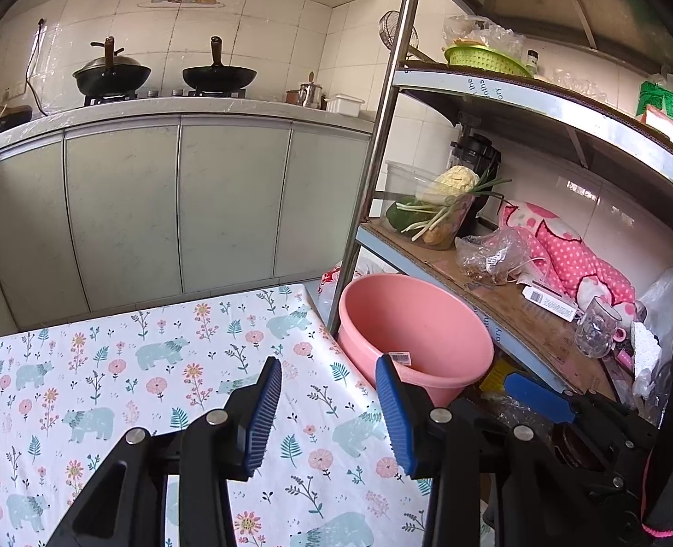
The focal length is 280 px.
(1) closer to camera: pixel (553, 298) or pixel (243, 282)?
Solution: Looks like pixel (553, 298).
(2) How far is pixel (268, 229) from me, looking through this camera? Answer in millimeters.
Solution: About 1091 mm.
(3) Checking: how far is pixel (268, 229) from pixel (553, 298)? Answer in millimeters.
Solution: It comes to 977 mm.
(4) does pixel (317, 333) sit closer to the lens than pixel (108, 382) does
Solution: no
(5) Which has the larger depth value, pixel (356, 349) or pixel (209, 219)?
Solution: The farther one is pixel (209, 219).
